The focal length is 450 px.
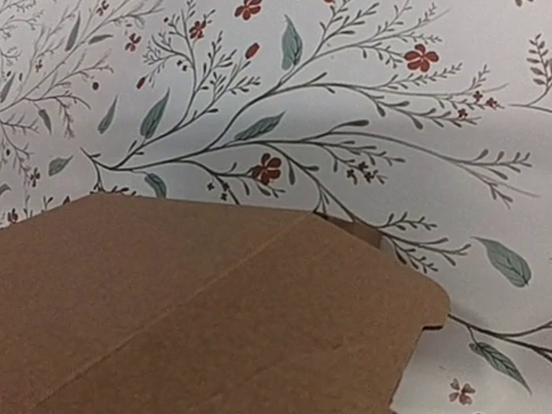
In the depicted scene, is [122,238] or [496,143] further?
[496,143]

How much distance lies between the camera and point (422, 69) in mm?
185

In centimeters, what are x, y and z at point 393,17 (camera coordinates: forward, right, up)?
(19.4, 5.4, 8.9)

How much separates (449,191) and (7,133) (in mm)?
372

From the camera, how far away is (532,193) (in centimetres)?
15.6

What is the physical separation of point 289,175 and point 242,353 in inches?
5.55

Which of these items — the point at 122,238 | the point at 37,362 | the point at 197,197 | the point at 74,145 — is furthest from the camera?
the point at 74,145

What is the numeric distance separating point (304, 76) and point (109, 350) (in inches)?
6.73

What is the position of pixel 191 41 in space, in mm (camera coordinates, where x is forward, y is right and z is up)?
(254, -51, 98)

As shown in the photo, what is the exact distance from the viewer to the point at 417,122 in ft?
0.60

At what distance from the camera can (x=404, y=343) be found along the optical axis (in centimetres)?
8.2

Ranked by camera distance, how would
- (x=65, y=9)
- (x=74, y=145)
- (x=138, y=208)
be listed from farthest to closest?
1. (x=65, y=9)
2. (x=74, y=145)
3. (x=138, y=208)

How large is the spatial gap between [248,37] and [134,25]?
0.10 metres

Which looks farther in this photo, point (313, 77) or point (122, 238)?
point (313, 77)

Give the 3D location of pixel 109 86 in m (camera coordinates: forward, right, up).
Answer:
(0.288, -0.114, 0.081)

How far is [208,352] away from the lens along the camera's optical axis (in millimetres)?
75

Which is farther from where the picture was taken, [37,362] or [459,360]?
[459,360]

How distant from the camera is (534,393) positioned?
0.14m

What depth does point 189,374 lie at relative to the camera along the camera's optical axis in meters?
0.07

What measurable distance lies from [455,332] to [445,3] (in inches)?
5.68

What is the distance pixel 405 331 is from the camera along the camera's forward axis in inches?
3.38

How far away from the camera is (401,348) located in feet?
0.27

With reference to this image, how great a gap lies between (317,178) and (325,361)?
0.13m
